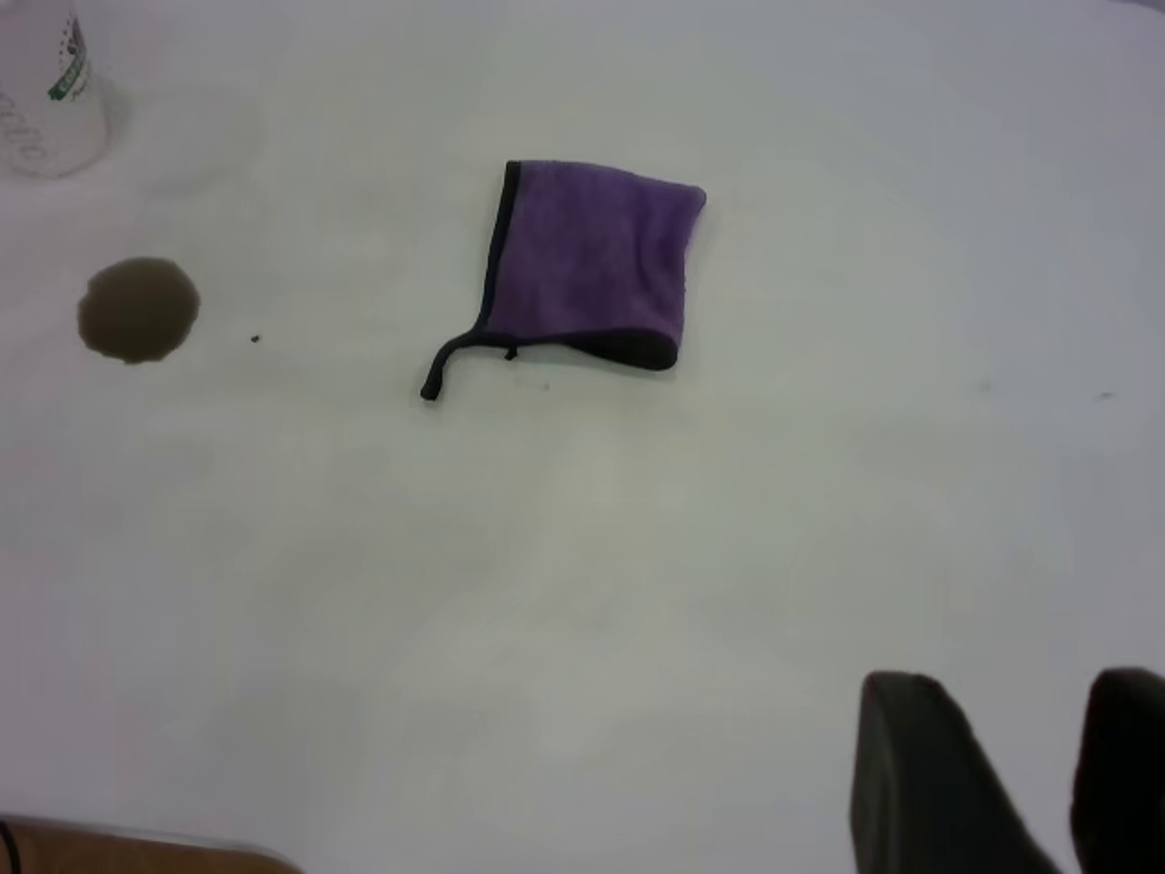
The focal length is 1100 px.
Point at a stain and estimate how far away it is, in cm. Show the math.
Position in the image: (139, 304)
Opposite edges: (79, 311), (197, 311)
Span in the image = 197 - 79 = 118 px
Physical span ~ 5.9 cm
Distance = focal length * physical span / span in the image = 1100 * 5.9 / 118 = 55.0 cm
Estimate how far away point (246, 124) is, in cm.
63.5
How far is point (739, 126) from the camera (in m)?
0.644
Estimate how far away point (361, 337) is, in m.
0.568
